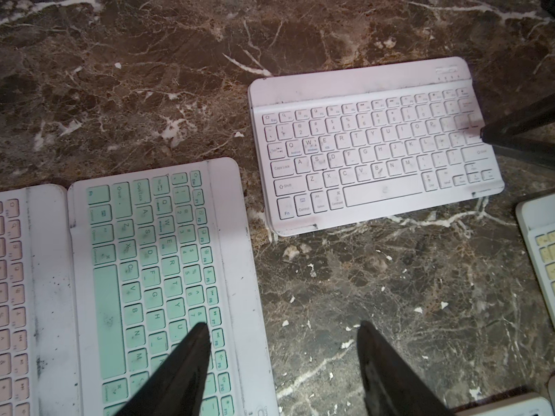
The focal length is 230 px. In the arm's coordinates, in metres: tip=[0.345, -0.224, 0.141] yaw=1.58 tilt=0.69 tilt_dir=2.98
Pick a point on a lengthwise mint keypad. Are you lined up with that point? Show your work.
Lengthwise mint keypad: at (153, 254)
Where the gripper would land if lowered straight down: (263, 290)
Offset right in the picture ~ -0.097 m
Offset up in the picture ~ 0.029 m
Picture right, in the arm's axes = (cos(yaw), sin(yaw)) = (cos(1.58), sin(1.58)) = (-0.009, 1.000)
Picture up, in the arm's axes = (-sin(yaw), cos(yaw)) = (-1.000, -0.009)
Move = offset right * picture right + offset up * picture up = -0.097 * (-0.009, 1.000) + 0.029 * (-1.000, -0.009) = (-0.028, -0.097) m
Target = tip + move = (0.345, -0.224) + (-0.028, -0.097) = (0.317, -0.321) m
Length of the move = sqrt((-0.028)**2 + (-0.097)**2) = 0.101 m
Lined up (within 0.02 m)? 0.101 >= 0.02, so no
